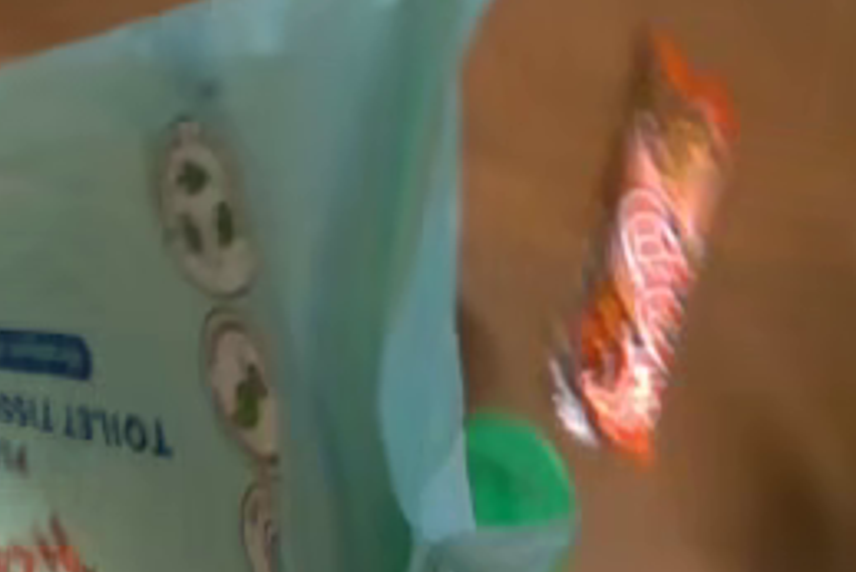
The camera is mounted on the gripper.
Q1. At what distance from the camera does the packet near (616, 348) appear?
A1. around 47.5 cm

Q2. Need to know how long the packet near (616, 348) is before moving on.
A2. around 18.1 cm

